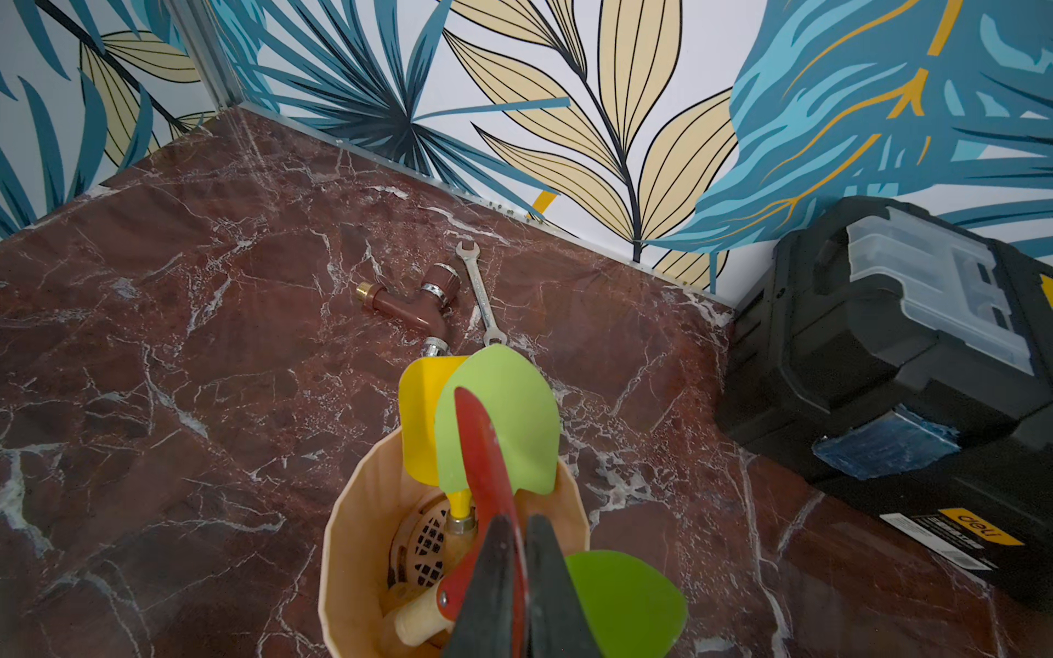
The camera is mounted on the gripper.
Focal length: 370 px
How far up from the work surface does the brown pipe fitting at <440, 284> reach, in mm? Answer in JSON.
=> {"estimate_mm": 38}
